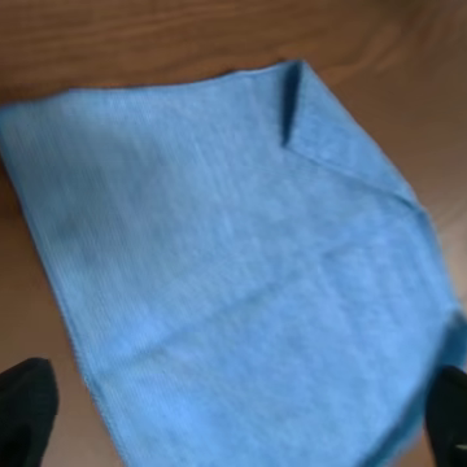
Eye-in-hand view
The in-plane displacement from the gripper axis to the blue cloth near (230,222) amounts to 0.005 m to the left and 0.041 m down.
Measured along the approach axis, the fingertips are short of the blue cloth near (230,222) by 0.177 m.
